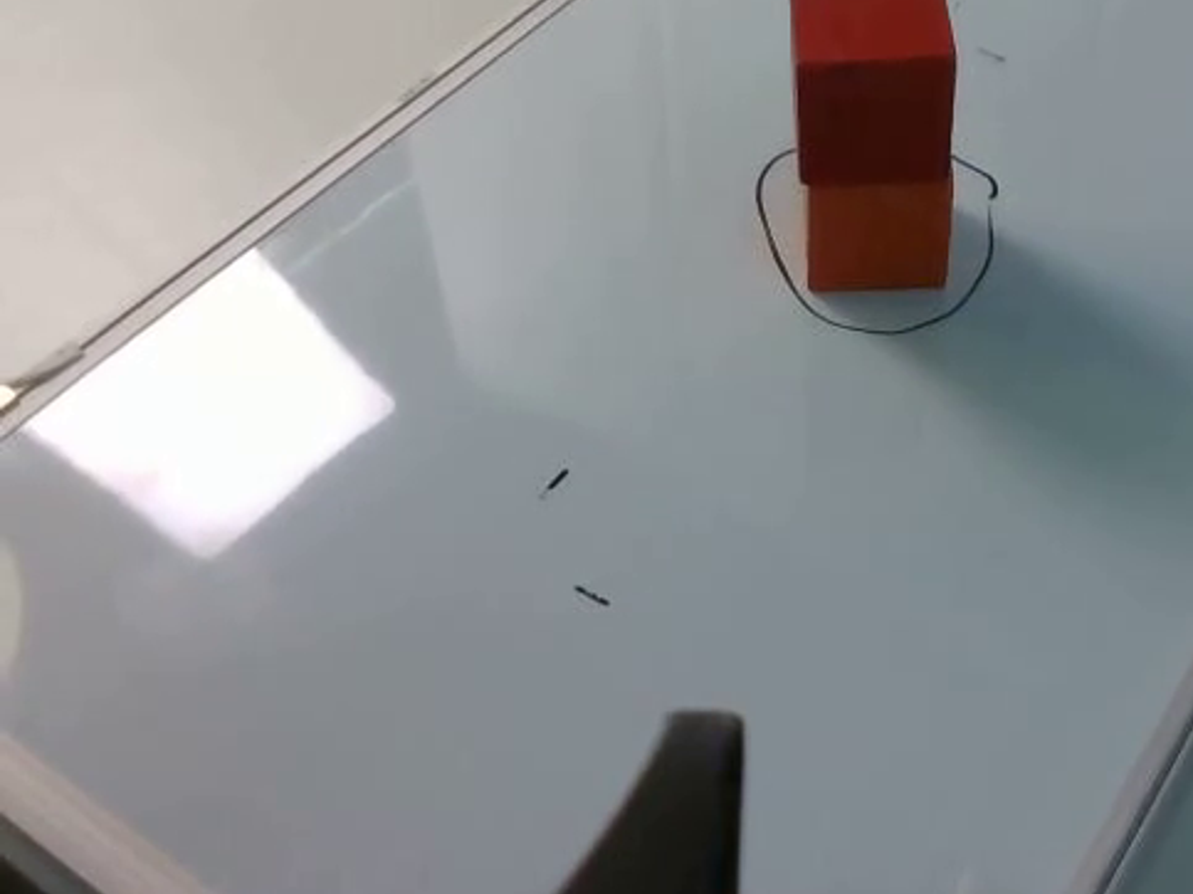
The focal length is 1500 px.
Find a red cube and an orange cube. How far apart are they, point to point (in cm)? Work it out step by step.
Red cube: at (870, 28), depth ≈ 46.9 cm
Orange cube: at (875, 233), depth ≈ 51.0 cm
Gap across the image ≈ 5.9 cm
Depth gap = 51.0 - 46.9 = 4.1 cm
Straight-line distance = √(gap across the image² + depth gap²) = √(5.9² + 4.1²) = 7.2 cm
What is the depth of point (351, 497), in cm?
48.3
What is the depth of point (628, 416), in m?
0.50
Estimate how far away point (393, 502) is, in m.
0.48
